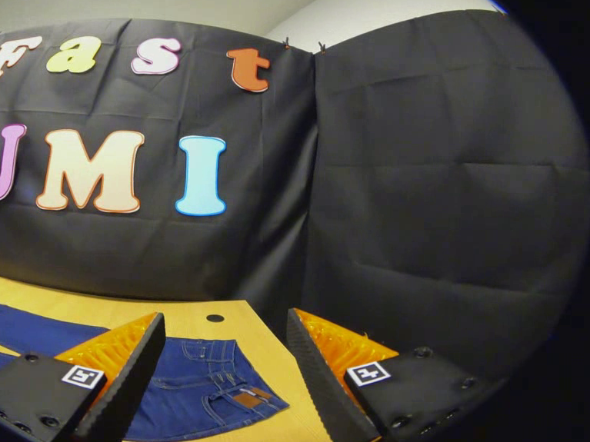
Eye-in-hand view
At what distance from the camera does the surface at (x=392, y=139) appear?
It's roughly 0.716 metres from the lens.
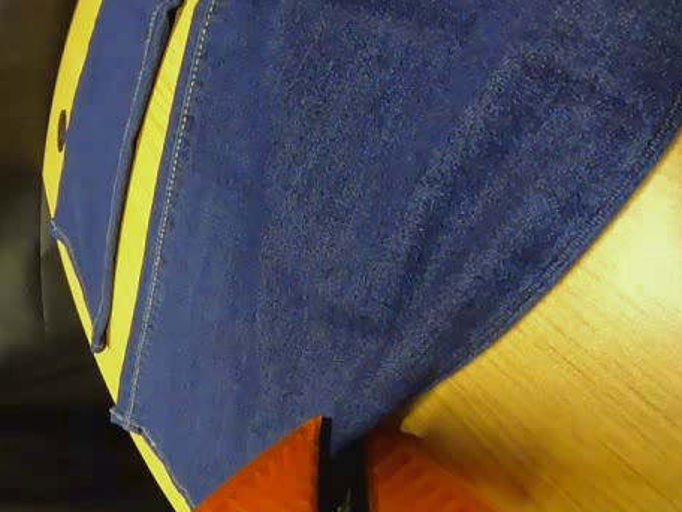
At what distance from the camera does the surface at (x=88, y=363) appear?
It's roughly 0.861 metres from the lens.
